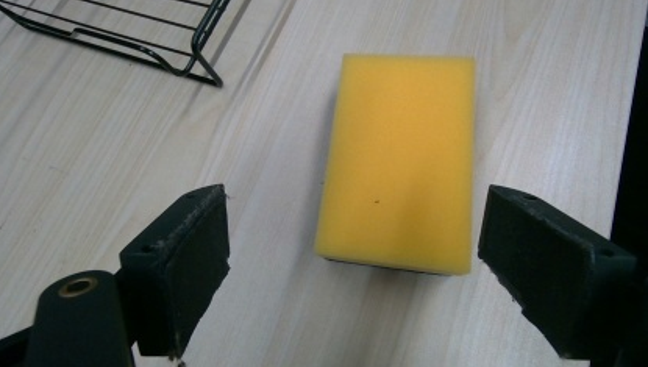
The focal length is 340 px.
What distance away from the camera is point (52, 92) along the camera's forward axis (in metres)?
0.254

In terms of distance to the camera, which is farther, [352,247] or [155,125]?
[155,125]

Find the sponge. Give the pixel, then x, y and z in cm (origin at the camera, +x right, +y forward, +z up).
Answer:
[400, 160], at (3.7, 16.3, 1.1)

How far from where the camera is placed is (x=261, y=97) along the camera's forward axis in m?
0.226

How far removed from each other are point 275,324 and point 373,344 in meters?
0.053

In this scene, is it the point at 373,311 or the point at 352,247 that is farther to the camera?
the point at 373,311

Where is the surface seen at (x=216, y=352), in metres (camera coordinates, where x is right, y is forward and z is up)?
(-0.058, 0.182, -0.091)

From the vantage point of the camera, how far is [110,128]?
0.236 meters

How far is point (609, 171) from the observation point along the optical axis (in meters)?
0.180

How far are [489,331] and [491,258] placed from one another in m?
0.097

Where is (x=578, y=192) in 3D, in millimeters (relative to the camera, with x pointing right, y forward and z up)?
(136, 179, -5)

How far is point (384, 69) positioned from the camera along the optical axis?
17.8 centimetres

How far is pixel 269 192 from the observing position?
20.5 centimetres

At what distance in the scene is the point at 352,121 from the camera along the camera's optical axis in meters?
0.172

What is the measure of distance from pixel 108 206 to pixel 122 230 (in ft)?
0.067

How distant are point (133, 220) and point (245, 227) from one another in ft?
0.245

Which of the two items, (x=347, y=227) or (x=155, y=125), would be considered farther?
(x=155, y=125)

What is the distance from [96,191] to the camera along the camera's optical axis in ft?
0.732
